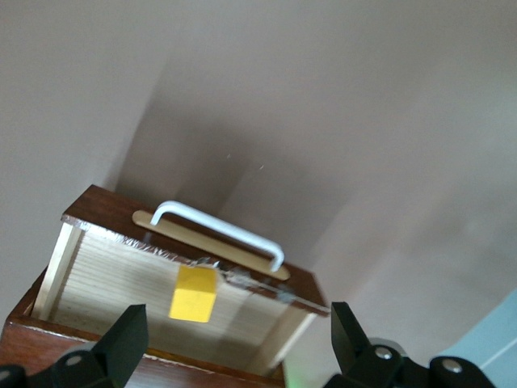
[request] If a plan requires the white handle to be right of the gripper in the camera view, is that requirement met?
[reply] no
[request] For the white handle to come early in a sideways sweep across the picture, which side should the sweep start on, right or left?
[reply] left
